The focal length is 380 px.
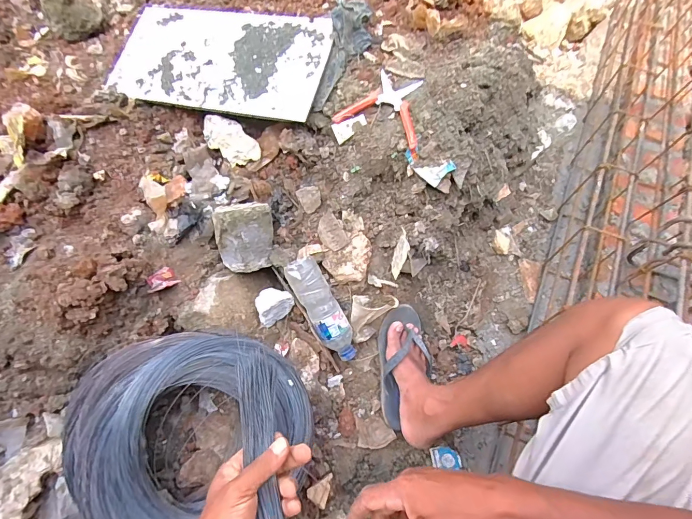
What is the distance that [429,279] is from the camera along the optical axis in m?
0.831

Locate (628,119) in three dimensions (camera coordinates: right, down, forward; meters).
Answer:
(0.748, -0.370, 1.004)

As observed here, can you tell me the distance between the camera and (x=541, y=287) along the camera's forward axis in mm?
912

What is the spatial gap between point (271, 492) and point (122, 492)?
0.333 meters

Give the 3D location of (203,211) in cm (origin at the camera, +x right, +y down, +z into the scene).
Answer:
(-28.6, -9.6, 75.9)

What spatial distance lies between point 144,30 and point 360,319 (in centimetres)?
80.2

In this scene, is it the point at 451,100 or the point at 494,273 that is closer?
the point at 451,100

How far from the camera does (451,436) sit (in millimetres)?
806

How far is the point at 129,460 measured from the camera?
21.99 inches

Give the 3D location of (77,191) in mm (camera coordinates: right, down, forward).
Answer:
(-518, -132, 732)

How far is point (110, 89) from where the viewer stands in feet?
2.686

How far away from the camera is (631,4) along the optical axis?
1281mm

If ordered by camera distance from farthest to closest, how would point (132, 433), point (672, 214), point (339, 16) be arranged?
point (672, 214) → point (339, 16) → point (132, 433)

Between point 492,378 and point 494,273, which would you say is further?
point 494,273

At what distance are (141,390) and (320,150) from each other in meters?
0.527

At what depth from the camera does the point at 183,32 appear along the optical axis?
2.721 ft

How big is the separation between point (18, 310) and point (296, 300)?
1.563ft

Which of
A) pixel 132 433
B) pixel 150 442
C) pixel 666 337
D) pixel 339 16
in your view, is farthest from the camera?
pixel 339 16

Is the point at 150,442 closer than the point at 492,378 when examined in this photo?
No

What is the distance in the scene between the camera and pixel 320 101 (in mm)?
757

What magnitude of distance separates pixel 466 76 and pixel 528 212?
45.0 centimetres

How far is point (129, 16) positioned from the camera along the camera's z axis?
95.5 cm

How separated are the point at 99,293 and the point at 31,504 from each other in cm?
34.0
